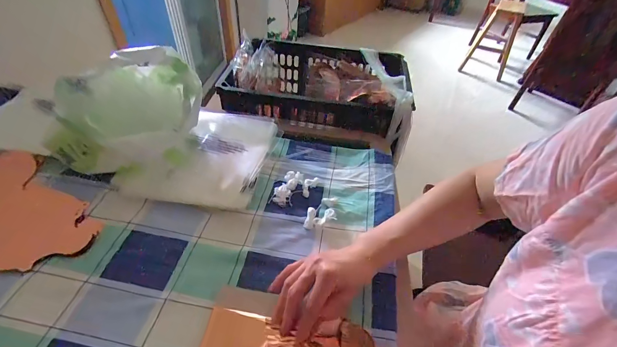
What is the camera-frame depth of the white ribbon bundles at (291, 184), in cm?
48.1
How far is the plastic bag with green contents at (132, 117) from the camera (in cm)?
50.2
